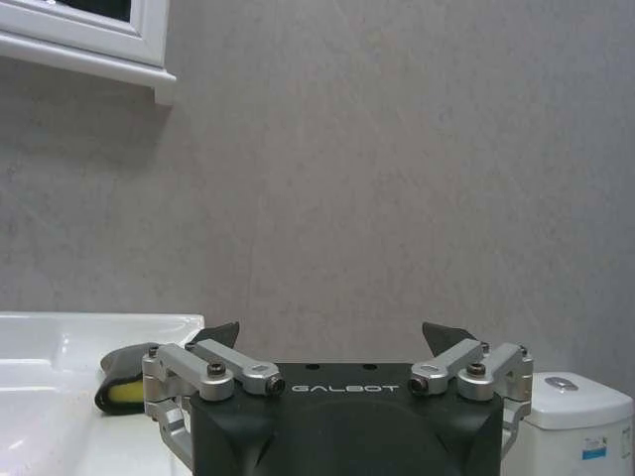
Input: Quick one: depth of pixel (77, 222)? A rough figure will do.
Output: Close to 62 centimeters.
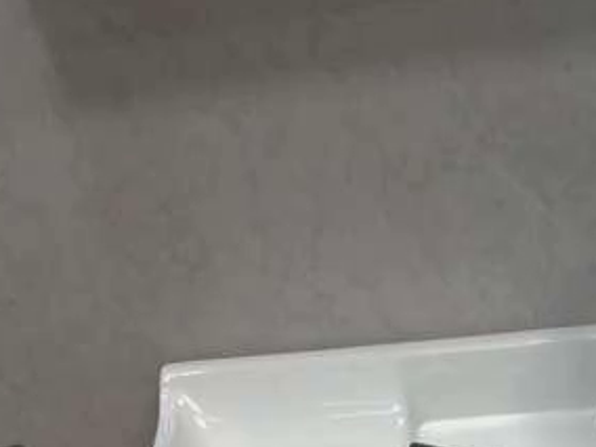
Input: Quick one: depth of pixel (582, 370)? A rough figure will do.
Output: Close to 74 centimeters.
